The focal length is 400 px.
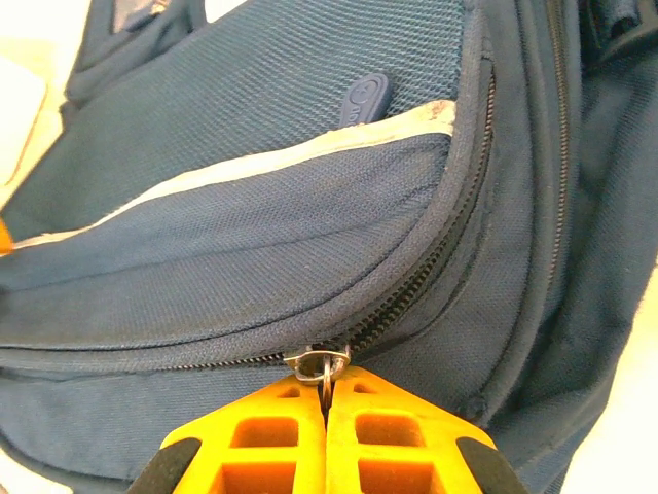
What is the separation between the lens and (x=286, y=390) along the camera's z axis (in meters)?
0.081

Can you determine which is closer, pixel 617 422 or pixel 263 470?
pixel 263 470

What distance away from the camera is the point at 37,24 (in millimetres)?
474

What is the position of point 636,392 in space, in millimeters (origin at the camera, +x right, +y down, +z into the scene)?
(132, 63, 172)

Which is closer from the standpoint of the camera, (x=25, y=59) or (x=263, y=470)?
(x=263, y=470)

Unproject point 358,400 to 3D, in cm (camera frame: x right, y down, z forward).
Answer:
(0.5, 2.9, 7.6)

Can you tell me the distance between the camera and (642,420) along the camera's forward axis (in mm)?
169

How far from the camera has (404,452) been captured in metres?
0.060

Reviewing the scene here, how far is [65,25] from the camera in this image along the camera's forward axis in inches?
17.61

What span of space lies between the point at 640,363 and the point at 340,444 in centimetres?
17.5

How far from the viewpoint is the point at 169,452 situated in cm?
6.0

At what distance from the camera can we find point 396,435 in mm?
73

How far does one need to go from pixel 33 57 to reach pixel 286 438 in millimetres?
574

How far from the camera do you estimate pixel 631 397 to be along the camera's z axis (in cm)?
17.2

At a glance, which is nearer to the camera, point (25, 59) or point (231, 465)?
point (231, 465)

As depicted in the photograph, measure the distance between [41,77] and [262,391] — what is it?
1.689ft

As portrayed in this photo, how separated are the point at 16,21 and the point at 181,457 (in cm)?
65.1

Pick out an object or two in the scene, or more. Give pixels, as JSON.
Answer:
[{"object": "backpack", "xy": [267, 236]}]
